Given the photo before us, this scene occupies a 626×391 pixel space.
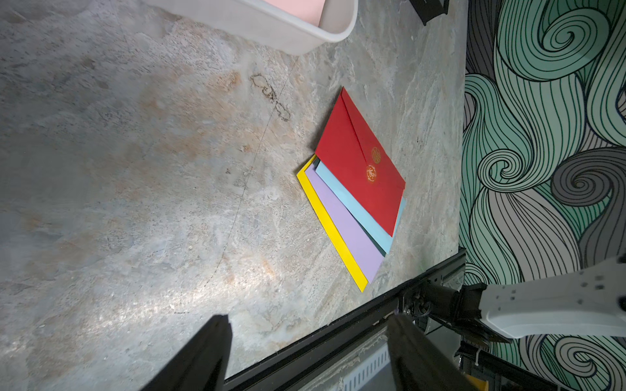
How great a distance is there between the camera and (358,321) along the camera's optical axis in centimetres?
35.7

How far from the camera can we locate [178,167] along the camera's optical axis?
18.8 centimetres

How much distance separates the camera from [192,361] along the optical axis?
68 mm

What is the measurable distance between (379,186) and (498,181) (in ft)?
1.647

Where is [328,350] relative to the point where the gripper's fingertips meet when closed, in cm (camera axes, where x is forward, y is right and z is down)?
(22.0, 2.8, 15.3)

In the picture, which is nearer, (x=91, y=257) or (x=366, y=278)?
(x=91, y=257)

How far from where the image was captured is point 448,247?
23.93 inches

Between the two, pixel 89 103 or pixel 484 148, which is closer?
pixel 89 103

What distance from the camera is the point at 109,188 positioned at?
0.527ft

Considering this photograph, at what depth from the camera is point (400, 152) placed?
0.421 meters

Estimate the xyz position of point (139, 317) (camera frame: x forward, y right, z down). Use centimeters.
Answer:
(17.5, -13.6, 8.9)

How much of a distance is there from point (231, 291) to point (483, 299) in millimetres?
410

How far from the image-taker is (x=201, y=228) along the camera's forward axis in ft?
0.661

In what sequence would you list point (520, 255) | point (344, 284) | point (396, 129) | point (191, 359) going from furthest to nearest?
point (520, 255) > point (396, 129) > point (344, 284) > point (191, 359)

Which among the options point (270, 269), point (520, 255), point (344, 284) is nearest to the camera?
point (270, 269)

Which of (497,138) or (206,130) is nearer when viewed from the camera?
(206,130)

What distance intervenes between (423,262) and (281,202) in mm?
410

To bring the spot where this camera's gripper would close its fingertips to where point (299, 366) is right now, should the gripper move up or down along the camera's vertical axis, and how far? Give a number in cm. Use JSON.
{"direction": "down", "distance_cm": 15.2}

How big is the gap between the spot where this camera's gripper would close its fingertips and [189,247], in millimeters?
147

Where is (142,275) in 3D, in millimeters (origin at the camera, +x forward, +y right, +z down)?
(176, -133, 57)

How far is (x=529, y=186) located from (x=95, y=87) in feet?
2.808

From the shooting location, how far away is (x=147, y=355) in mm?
180

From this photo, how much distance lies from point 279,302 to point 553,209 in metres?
0.726

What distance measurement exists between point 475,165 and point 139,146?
0.807 meters

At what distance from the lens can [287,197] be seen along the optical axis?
26.1cm

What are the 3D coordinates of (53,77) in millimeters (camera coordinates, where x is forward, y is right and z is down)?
(141, -165, -74)

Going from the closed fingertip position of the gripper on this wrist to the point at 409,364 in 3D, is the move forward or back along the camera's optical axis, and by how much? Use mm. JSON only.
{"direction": "back", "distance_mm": 20}
